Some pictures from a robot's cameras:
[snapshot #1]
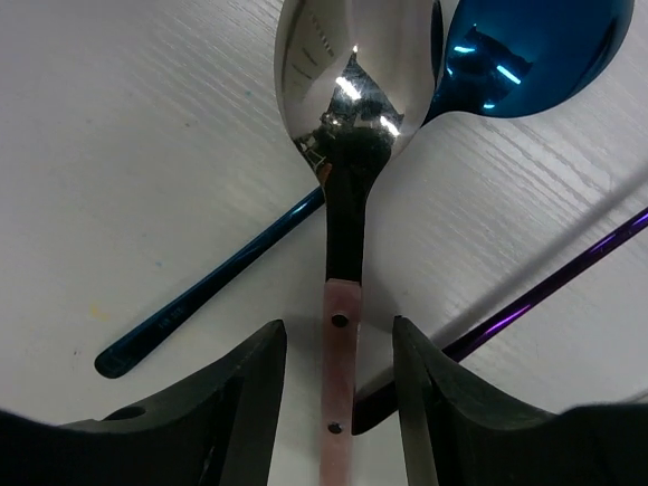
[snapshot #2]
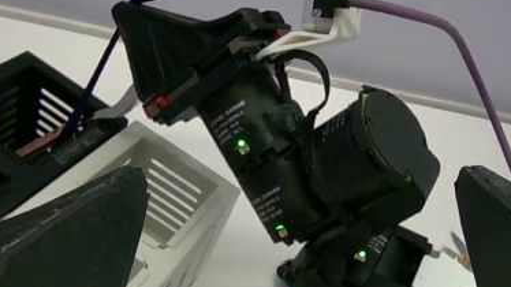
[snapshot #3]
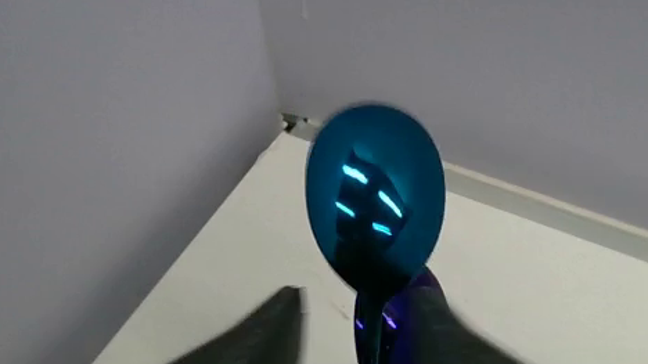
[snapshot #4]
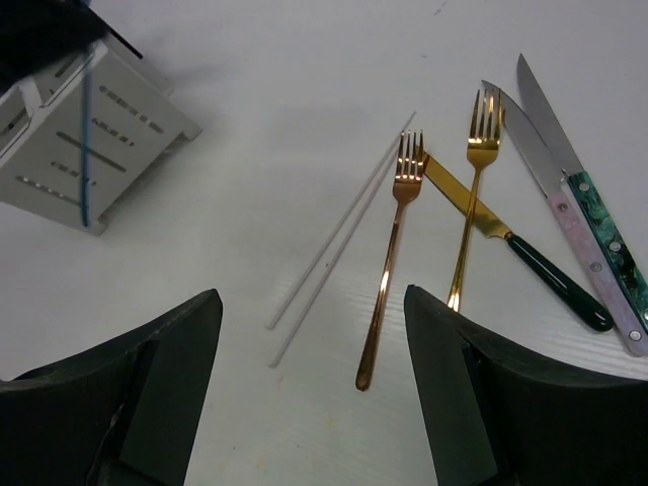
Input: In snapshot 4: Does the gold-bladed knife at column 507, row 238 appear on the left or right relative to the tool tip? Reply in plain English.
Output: Hmm, right.
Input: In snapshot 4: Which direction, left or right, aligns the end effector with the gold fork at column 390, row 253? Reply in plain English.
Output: Hmm, right.
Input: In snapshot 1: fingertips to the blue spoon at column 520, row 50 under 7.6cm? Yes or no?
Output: no
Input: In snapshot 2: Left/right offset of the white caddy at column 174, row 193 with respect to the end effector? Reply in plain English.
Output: It's 11.8cm to the left.
